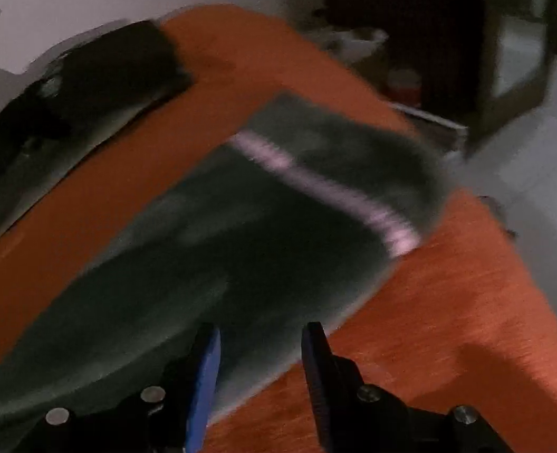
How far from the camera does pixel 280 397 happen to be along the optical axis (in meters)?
0.163

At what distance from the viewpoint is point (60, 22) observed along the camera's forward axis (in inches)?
22.93

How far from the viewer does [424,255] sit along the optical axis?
0.611ft

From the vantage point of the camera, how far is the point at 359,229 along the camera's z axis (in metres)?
0.195

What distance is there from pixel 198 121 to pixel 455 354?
1.017 feet

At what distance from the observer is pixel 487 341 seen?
147mm

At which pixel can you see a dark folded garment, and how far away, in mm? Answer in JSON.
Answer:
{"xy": [77, 101], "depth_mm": 348}

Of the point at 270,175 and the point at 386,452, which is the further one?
the point at 270,175

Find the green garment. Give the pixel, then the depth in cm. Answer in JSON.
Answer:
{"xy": [261, 234], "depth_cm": 21.2}

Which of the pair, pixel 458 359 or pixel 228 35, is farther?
pixel 228 35

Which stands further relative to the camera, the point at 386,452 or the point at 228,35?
the point at 228,35

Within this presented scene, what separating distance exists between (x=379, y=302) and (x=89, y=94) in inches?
16.24

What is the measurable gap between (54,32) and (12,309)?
75.5 cm

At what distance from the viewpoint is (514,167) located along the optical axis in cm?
71.5

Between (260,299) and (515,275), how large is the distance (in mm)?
163

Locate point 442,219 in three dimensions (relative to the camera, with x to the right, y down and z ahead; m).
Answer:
(0.110, -0.006, 0.197)

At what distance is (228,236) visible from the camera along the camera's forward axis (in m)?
0.218

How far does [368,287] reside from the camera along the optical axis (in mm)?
182

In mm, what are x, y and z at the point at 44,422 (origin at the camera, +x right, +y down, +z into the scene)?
(-59, 49, 55)
